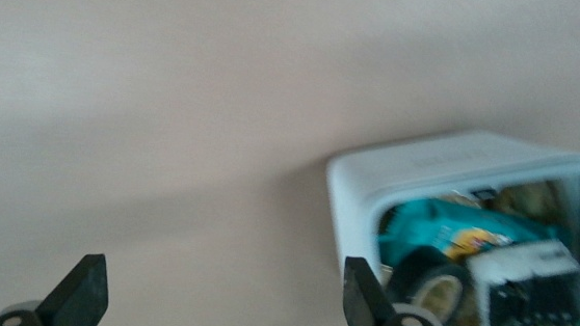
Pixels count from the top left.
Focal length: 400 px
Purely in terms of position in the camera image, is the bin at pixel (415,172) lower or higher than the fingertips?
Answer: higher
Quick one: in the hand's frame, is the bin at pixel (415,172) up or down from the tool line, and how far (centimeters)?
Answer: up by 2.8 centimeters
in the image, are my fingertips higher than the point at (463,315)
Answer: yes
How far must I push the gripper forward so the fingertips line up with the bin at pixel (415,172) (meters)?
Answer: 0.089 meters
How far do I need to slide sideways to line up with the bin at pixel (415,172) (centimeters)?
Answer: right by 11.3 centimeters
